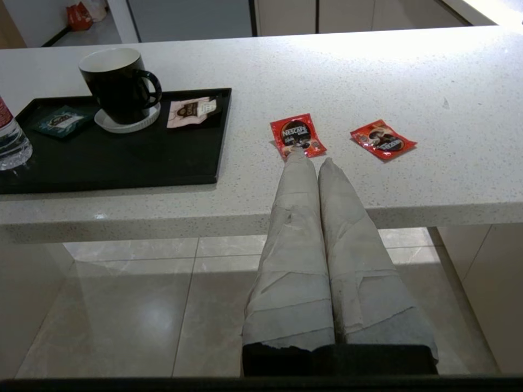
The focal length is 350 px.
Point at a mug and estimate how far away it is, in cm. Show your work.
Location: (116, 77)
Opposite edges: (97, 99), (143, 67)
Apparent span = sqrt((143 - 97)^2 + (99 - 67)^2) = 56 px
Physical span: about 8.7 cm
Distance from the camera = focal length * physical span / apparent span = 350 * 8.7 / 56 = 54.4 cm
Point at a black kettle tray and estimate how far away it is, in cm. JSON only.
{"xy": [160, 155], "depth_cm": 50.8}
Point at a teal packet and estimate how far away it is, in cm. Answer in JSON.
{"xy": [65, 120], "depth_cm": 57.2}
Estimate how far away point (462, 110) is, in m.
0.572
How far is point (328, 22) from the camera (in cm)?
195.2
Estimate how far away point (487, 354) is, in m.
1.124
